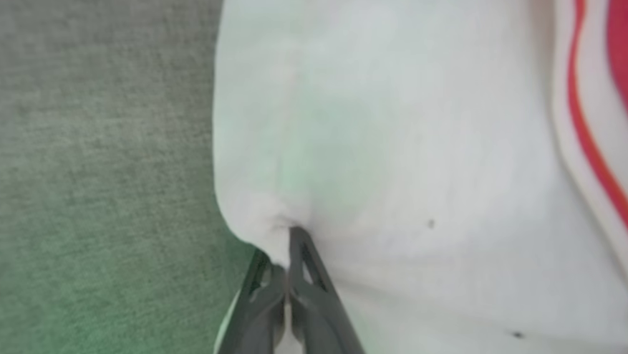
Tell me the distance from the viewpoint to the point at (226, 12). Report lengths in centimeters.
roughly 7.1cm

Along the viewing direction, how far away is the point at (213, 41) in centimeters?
roughly 7.3cm

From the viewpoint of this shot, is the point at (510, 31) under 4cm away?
no

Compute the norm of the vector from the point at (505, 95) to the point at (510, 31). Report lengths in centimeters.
roughly 1.5cm

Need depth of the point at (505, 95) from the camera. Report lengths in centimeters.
roughly 8.8cm

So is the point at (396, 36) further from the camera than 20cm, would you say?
no

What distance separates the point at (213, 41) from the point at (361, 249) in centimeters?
roughly 5.8cm

